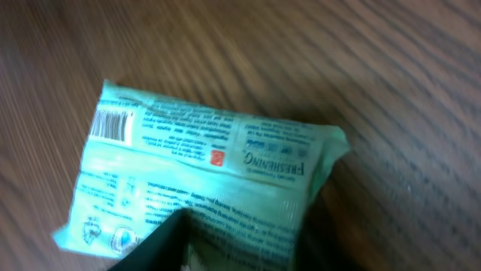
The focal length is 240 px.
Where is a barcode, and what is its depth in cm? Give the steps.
Pixel: (109, 125)
Endpoints: (108, 138), (111, 110)
Span in pixels = √((111 - 108)² + (138 - 110)²) = 28 px
True span ≈ 1.2 cm
Depth = focal length · true span / span in pixels = 240 · 1.2 / 28 = 10.3 cm
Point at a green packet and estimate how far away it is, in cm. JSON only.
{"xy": [231, 165], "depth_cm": 8.5}
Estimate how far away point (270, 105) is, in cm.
11.1
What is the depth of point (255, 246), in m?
0.080
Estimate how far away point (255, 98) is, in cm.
11.3
